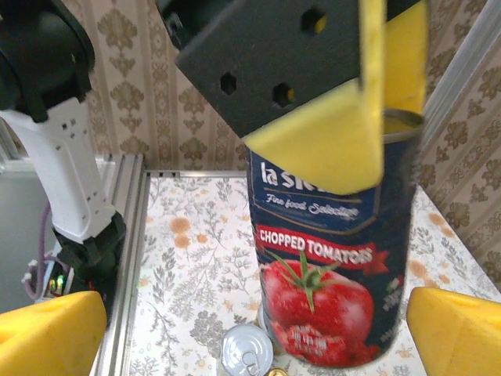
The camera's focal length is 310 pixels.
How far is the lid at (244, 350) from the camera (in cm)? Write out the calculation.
Real size ~ 7.0 cm
Edge pixels: (221, 350), (272, 350)
Size in the image = 272 - 221 = 51 px
Distance from the camera = focal length * real size / size in the image = 310 * 7.0 / 51 = 42.5 cm
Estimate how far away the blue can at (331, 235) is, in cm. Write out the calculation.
Real size ~ 6.2 cm
Edge pixels: (253, 227), (407, 243)
Size in the image = sqrt((407 - 253)**2 + (243 - 227)**2) = 155 px
Distance from the camera = focal length * real size / size in the image = 310 * 6.2 / 155 = 12.4 cm
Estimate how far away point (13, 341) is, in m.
0.063
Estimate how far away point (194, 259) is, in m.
0.573
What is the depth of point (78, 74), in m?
0.290
